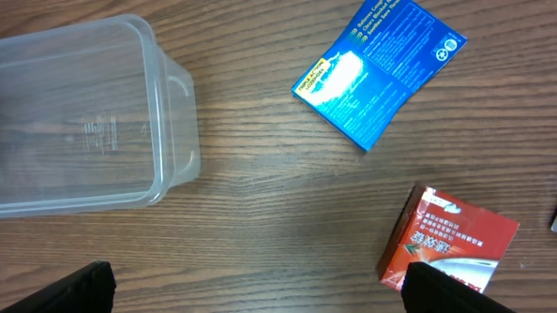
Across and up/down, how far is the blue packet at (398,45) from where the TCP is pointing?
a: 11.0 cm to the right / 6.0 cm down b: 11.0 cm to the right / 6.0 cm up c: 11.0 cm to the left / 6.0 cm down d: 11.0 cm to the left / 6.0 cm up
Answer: b
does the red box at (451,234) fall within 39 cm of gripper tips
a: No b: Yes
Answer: b
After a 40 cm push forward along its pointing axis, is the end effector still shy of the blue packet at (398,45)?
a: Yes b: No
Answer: b
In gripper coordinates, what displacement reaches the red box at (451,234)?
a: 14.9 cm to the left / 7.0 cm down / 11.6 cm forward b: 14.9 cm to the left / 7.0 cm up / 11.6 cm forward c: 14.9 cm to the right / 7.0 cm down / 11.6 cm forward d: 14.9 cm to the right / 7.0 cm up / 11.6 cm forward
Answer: c
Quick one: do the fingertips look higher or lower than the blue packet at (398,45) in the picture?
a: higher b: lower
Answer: b
